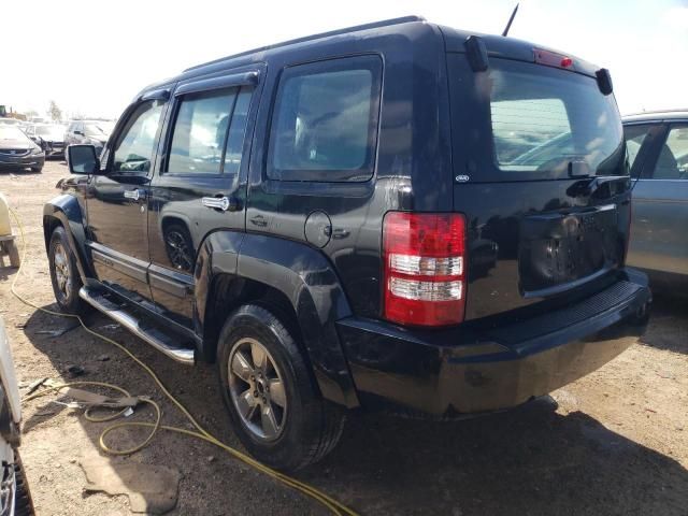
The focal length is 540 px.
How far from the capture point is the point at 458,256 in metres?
2.00

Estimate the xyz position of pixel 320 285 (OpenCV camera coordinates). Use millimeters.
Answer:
(-95, 113, 2219)

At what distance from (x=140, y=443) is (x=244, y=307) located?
3.39ft

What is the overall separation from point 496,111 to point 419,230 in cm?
63

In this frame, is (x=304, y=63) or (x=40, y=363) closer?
(x=304, y=63)

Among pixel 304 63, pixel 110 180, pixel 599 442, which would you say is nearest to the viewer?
pixel 304 63

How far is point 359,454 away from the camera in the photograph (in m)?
2.91

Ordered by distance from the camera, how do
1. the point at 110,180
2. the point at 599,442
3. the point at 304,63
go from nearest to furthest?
the point at 304,63 < the point at 599,442 < the point at 110,180

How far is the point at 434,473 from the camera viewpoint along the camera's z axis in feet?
8.97

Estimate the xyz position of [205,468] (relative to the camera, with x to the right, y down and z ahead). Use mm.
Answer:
(-708, 1078, 2771)

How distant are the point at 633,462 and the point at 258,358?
2.02m

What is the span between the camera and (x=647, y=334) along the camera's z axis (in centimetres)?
450

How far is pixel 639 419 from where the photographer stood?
322 cm

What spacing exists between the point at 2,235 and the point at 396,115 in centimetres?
617

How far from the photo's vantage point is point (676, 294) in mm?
4645

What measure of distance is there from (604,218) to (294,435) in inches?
71.7

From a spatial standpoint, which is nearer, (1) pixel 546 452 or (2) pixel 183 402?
(1) pixel 546 452

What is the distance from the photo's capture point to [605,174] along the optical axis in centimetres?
272

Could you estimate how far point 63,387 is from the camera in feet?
11.8

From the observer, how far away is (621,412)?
3.31m

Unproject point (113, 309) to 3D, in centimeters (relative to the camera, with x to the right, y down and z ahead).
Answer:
(-169, 37, 396)

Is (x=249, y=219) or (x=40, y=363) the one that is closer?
(x=249, y=219)

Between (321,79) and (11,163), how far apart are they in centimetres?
1918
